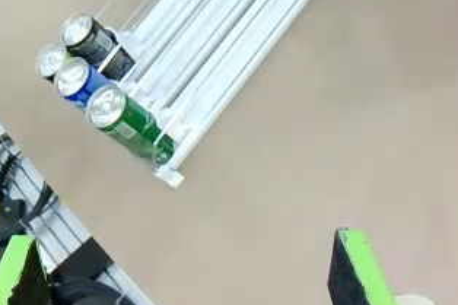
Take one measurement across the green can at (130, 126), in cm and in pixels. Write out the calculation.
Physical size ~ 4.8 cm
Endpoints: (118, 142), (145, 109)
Size in pixels = sqrt((145 - 118)**2 + (142 - 109)**2) = 43 px
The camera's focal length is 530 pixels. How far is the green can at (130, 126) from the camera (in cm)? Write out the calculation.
Distance = focal length * physical size / size in pixels = 530 * 4.8 / 43 = 59.2 cm
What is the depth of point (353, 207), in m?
0.55
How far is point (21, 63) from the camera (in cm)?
91.2
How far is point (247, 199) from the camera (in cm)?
61.3
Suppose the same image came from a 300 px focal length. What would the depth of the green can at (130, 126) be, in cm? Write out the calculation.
Distance = focal length * physical size / size in pixels = 300 * 4.8 / 43 = 33.5 cm
